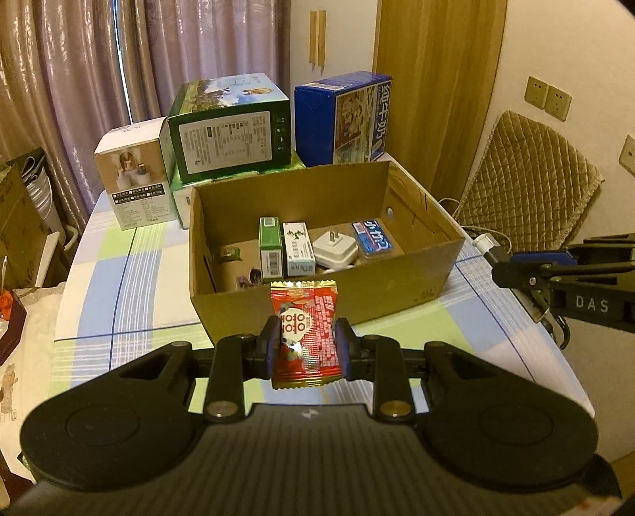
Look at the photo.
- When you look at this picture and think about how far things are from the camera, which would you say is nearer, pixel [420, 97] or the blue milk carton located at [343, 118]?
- The blue milk carton located at [343, 118].
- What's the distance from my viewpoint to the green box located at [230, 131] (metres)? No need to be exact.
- 0.44 metres.
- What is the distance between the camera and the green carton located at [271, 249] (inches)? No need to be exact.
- 15 inches.
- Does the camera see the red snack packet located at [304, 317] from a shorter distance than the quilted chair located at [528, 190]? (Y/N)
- Y.
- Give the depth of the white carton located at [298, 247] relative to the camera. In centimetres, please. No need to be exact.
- 44 centimetres.
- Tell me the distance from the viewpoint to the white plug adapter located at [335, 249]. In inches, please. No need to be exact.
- 18 inches.
